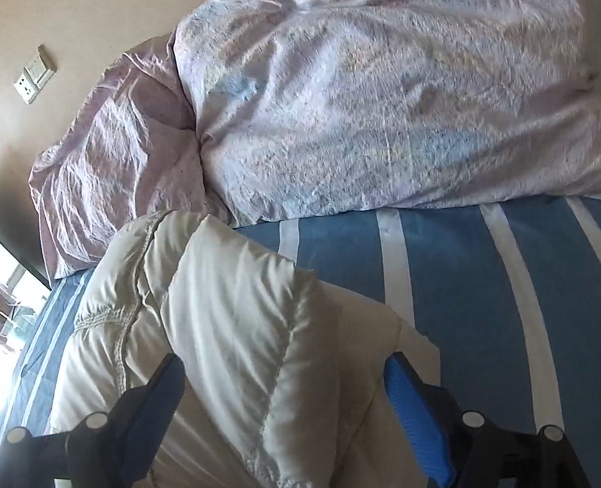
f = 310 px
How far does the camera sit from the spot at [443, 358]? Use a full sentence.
The camera depth at the spot at [443, 358] is 233 mm.
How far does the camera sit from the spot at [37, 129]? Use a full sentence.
The camera depth at the spot at [37, 129] is 563 mm.
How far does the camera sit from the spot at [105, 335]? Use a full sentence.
The camera depth at the spot at [105, 335] is 160 mm.
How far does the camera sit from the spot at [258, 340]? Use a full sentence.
The camera depth at the spot at [258, 340] is 129 mm.
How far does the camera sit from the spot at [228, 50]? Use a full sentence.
The camera depth at the spot at [228, 50] is 309 mm.
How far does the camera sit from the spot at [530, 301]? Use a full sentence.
The camera depth at the spot at [530, 301] is 231 mm.
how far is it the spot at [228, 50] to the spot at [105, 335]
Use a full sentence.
Measured in 3D, the distance from the spot at [228, 50] to the spot at [105, 335] is 327 mm.
